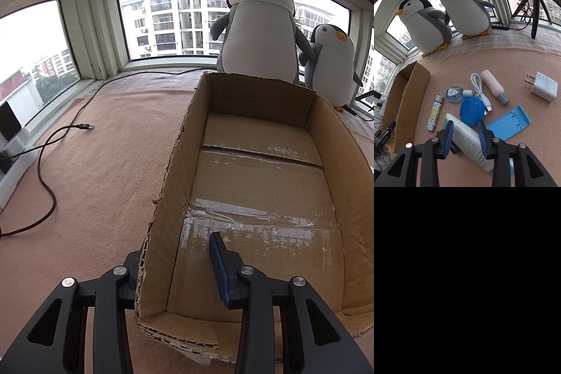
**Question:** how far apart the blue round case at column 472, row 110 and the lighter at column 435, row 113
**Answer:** 9.2 centimeters

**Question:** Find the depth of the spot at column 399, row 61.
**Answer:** 52.0 centimeters

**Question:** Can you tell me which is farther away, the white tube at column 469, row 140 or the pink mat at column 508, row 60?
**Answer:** the pink mat

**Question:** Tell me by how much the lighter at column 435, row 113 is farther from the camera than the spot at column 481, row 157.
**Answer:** 8.9 centimeters

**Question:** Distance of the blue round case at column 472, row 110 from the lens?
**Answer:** 13.1 centimeters

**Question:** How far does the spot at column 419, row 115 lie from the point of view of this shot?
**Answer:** 21.1 centimeters

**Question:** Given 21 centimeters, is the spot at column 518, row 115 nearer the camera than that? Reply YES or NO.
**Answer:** YES

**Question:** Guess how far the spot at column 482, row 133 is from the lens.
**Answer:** 8.5 centimeters

